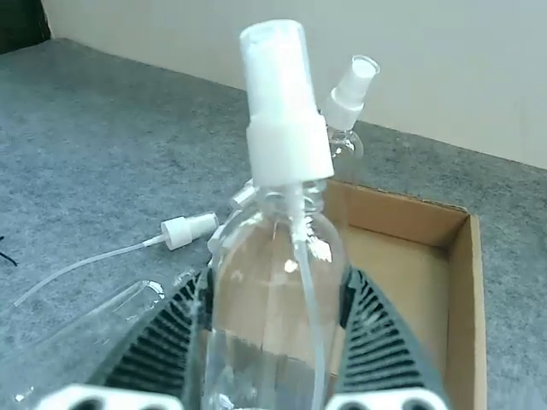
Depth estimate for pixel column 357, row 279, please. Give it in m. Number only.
0.115
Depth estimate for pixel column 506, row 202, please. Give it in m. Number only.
0.360
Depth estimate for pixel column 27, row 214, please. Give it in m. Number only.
0.322
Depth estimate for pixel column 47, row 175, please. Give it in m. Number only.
0.365
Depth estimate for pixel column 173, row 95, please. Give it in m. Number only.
0.511
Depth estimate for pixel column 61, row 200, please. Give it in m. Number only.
0.339
